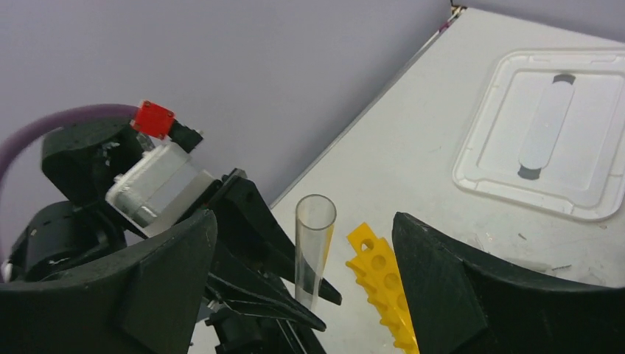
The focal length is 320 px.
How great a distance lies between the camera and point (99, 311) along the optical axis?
0.212ft

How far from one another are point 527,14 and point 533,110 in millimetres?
224

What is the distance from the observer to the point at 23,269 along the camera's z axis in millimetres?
252

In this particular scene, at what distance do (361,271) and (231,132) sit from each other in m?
0.353

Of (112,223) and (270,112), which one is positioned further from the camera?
(270,112)

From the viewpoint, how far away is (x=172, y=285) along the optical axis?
0.099 m

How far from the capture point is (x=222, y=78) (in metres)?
0.555

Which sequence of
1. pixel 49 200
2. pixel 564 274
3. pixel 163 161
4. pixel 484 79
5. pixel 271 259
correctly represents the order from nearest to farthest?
1. pixel 163 161
2. pixel 271 259
3. pixel 564 274
4. pixel 49 200
5. pixel 484 79

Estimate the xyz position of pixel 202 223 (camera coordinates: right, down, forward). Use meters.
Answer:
(-0.043, 0.019, 0.128)

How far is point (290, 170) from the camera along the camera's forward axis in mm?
765

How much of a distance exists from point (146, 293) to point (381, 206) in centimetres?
54.8

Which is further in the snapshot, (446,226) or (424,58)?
(424,58)

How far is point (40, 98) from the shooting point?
43.1 centimetres

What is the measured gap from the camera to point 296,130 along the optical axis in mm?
709

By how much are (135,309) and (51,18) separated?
1.579ft

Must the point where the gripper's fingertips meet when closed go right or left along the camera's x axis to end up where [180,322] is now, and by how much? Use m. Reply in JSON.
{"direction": "left", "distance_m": 0.040}

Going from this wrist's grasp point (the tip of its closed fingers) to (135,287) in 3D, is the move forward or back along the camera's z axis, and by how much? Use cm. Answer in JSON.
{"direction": "back", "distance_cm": 7.1}

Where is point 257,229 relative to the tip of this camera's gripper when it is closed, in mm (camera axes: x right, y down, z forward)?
(-35, 20, 82)

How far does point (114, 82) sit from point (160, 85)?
63 millimetres

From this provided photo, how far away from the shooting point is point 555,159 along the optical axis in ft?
1.582

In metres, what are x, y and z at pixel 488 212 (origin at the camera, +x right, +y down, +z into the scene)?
(0.281, 0.056, 0.501)

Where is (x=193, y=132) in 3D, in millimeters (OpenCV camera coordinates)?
(-68, -26, 186)

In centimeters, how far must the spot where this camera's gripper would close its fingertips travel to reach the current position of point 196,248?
5.0

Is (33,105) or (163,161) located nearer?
(163,161)

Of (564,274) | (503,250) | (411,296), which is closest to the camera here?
(411,296)

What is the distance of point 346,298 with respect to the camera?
554 mm

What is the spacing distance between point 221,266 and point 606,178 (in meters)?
0.524
